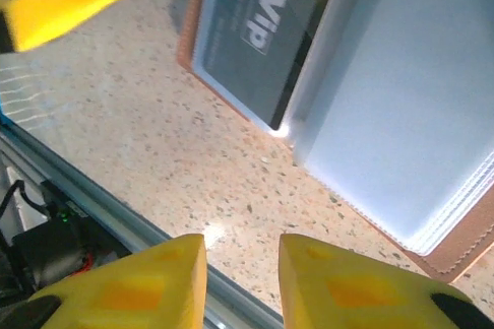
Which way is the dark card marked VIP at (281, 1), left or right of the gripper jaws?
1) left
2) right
2)
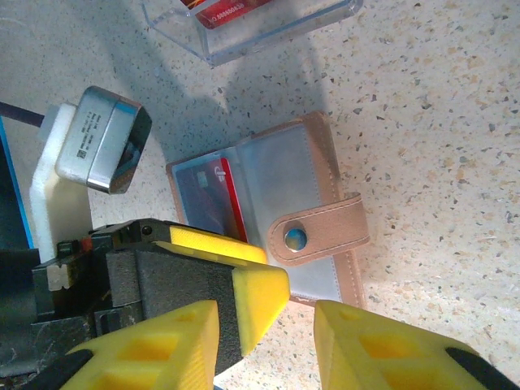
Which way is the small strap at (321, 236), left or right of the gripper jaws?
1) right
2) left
1)
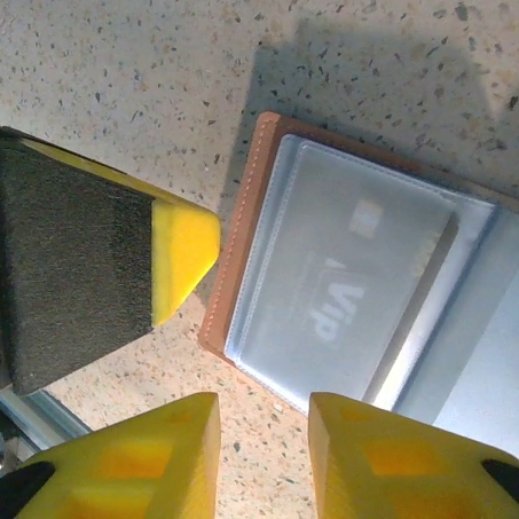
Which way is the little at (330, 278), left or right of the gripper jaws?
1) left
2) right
2)
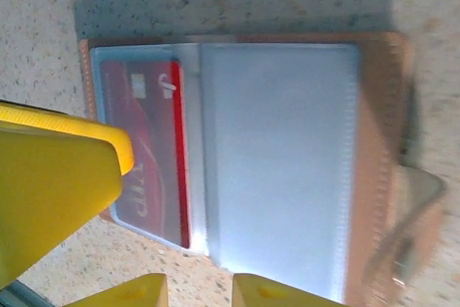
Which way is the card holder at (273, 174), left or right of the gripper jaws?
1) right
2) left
1)
